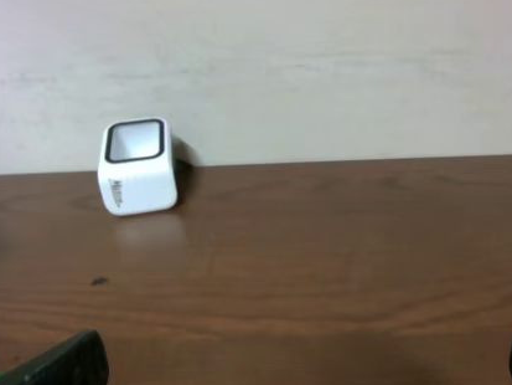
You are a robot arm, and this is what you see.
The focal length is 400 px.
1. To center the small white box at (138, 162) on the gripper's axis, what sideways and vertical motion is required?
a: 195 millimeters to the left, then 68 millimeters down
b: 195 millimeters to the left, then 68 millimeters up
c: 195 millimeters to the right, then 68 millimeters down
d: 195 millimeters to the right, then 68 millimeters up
a
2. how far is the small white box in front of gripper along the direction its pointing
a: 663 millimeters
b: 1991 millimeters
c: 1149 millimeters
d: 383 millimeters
d
